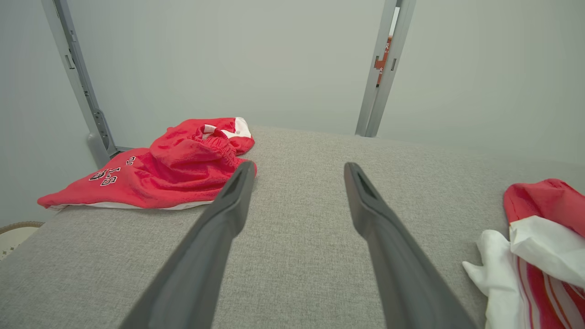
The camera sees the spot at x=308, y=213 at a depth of 0.264 m.
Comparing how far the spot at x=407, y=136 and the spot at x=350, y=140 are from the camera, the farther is the spot at x=407, y=136.
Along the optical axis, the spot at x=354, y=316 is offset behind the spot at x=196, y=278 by 0.121 m.
